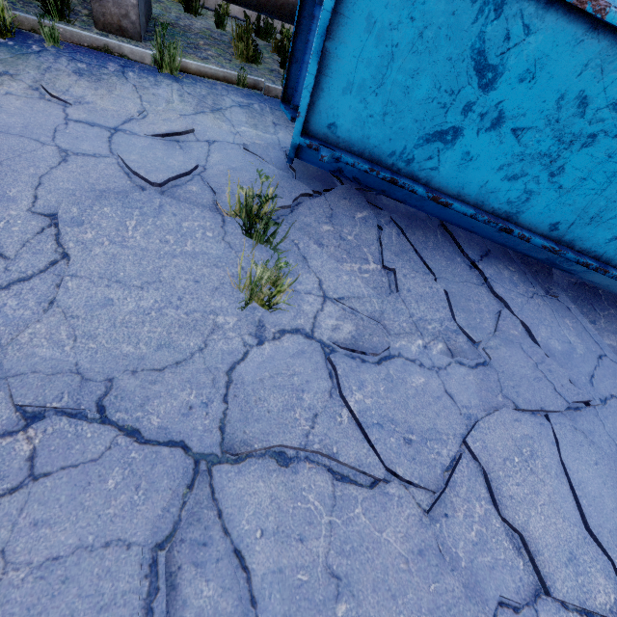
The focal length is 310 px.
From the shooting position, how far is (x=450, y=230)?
3658 millimetres

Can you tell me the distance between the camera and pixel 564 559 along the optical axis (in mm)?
1799

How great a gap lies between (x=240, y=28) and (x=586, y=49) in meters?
5.57

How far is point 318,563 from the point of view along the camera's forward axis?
4.80 ft

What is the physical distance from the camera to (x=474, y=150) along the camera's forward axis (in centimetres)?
245

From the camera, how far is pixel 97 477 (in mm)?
1395

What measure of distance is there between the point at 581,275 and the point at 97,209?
4.56 metres

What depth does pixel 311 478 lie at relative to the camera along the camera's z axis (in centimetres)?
167

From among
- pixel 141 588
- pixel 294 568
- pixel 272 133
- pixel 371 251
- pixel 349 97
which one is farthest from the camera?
pixel 272 133

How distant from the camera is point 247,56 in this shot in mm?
5199

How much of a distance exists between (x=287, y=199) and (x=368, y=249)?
37.2 inches

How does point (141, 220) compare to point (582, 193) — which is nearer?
point (141, 220)

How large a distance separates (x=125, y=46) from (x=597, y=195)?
5469 mm

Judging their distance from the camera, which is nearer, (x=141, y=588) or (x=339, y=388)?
(x=141, y=588)

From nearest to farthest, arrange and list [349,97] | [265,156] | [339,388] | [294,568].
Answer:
1. [294,568]
2. [339,388]
3. [349,97]
4. [265,156]

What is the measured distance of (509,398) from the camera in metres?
2.43

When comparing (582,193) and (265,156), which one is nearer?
(582,193)

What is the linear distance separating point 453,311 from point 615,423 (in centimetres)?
163

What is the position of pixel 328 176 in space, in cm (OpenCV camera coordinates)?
(24, -157, 368)

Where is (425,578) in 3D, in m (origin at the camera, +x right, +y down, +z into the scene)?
(0.57, 1.31, 1.50)

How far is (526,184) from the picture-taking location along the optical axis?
2.55 metres

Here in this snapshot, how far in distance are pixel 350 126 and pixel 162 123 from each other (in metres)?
2.09

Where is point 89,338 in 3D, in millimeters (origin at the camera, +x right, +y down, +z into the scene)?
(-1244, 172, 1750)
